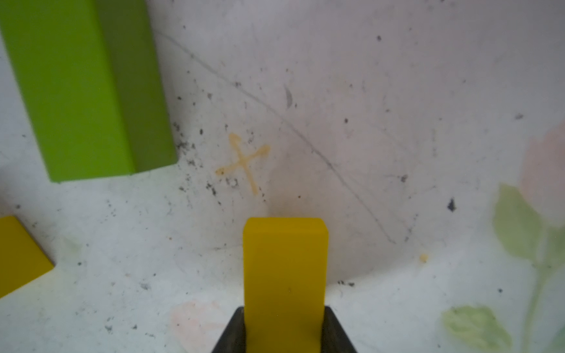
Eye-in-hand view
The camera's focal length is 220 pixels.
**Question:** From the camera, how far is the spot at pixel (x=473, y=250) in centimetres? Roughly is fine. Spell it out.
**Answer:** Ten centimetres.

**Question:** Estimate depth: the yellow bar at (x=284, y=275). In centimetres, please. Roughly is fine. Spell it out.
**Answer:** Seven centimetres.

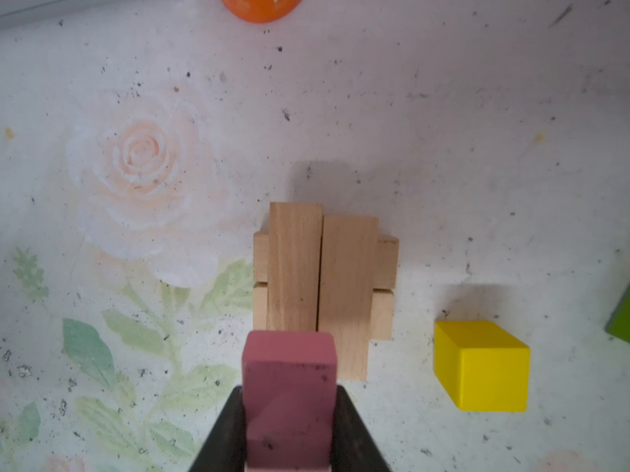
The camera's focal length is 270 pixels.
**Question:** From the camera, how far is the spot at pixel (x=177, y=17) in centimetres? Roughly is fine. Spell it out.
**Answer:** Fourteen centimetres.

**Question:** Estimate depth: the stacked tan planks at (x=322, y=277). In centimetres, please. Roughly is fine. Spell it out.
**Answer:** Thirteen centimetres.

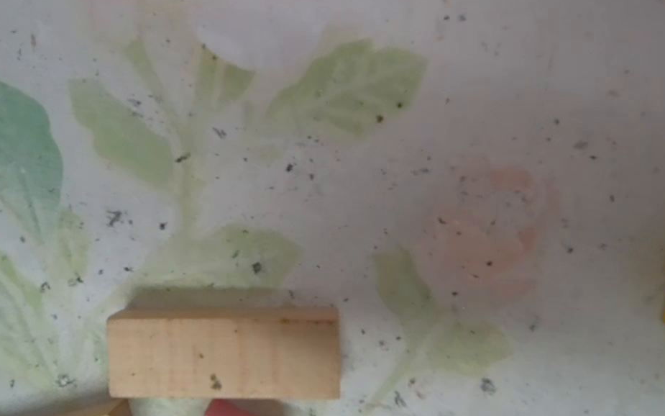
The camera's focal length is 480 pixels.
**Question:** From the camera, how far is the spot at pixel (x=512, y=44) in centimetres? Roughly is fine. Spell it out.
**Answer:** Sixteen centimetres.

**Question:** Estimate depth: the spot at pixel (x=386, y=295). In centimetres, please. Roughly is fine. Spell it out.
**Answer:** Sixteen centimetres.

